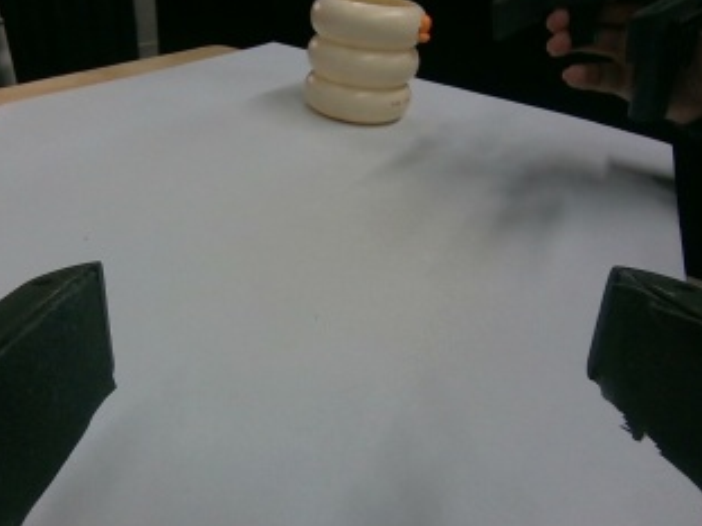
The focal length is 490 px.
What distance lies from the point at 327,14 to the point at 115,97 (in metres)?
0.203

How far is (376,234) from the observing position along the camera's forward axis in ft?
0.973

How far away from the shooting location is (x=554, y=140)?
499 mm

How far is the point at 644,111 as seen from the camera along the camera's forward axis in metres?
0.329

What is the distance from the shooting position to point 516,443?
0.622 ft

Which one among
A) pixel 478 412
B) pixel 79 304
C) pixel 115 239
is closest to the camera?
pixel 79 304

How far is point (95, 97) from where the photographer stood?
0.415 meters

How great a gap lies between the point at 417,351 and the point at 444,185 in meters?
0.183

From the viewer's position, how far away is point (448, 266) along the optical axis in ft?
0.925

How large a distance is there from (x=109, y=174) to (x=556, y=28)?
0.316 metres

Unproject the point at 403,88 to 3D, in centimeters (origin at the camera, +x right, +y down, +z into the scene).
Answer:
(4.7, -16.0, 45.2)

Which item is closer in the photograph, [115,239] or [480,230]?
[115,239]

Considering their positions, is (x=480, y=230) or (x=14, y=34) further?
(x=14, y=34)

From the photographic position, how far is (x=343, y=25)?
40.9cm

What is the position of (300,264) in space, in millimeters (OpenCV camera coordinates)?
(-28, 1, 259)

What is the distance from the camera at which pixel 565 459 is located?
18.8 centimetres

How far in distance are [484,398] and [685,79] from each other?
298mm
